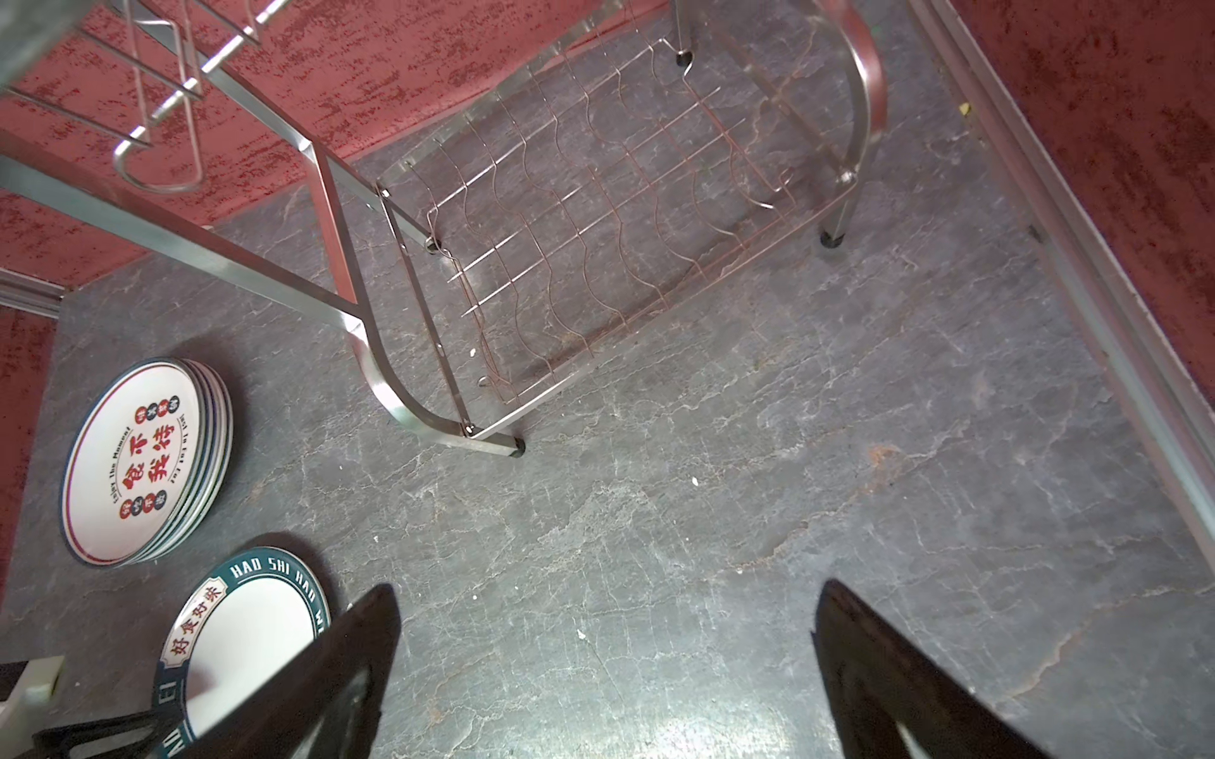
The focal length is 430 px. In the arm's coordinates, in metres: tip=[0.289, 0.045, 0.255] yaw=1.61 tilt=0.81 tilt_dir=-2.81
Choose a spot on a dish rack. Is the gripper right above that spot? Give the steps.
Dish rack: pixel (643, 159)
Where the gripper would land: (695, 545)
Error right in the picture ~ -0.032 m
Error up in the picture ~ 0.326 m
Picture right, in the arm's axes = (cos(yaw), sin(yaw)) = (cos(1.61), sin(1.61)) = (-0.039, 0.999)
Picture up, in the arm's axes = (-sin(yaw), cos(yaw)) = (-0.999, -0.039)
Move = error right * picture right + error up * picture up = -0.032 * (-0.039, 0.999) + 0.326 * (-0.999, -0.039) = (-0.324, -0.045) m
Target = tip + move = (0.289, 0.045) + (-0.324, -0.045) = (-0.035, 0.000) m
Length of the move = sqrt((-0.324)**2 + (-0.045)**2) = 0.327 m
Lined up (within 0.02 m)? 0.327 >= 0.02, so no
